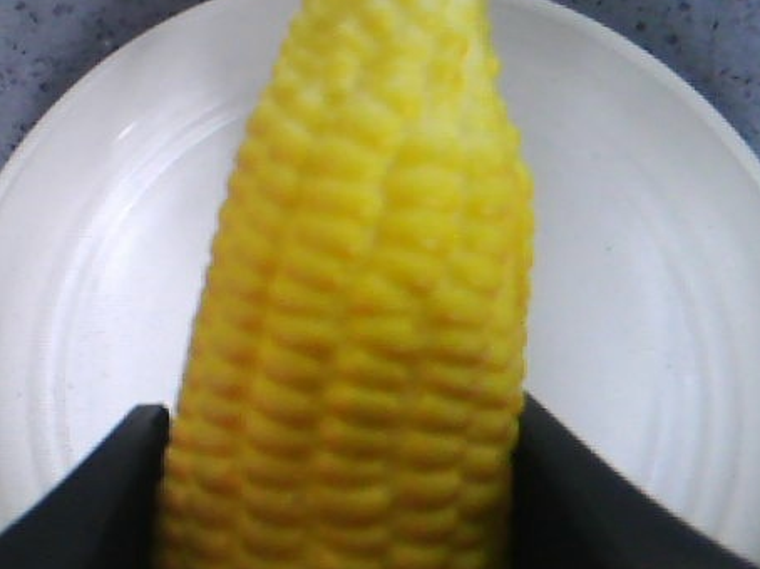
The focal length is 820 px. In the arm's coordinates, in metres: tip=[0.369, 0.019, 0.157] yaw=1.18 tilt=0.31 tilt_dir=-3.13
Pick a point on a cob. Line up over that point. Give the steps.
Cob: at (330, 548)
Spot straight below the gripper: (330, 444)
Offset right in the picture ≈ 0.004 m
Offset up in the picture ≈ 0.001 m
Picture right, in the arm's axes = (cos(yaw), sin(yaw)) = (cos(1.18), sin(1.18)) = (0.381, 0.925)
Picture up, in the arm's axes = (-sin(yaw), cos(yaw)) = (-0.925, 0.381)
Move = offset right × picture right + offset up × picture up = 0.004 × (0.381, 0.925) + 0.001 × (-0.925, 0.381) = (0.001, 0.004) m
Target = tip + move = (0.369, 0.019) + (0.001, 0.004) = (0.370, 0.023) m
Distance to move = √(0.001² + 0.004²) = 0.004 m
Lined up already (within 0.02 m)? 0.004 < 0.02, so yes
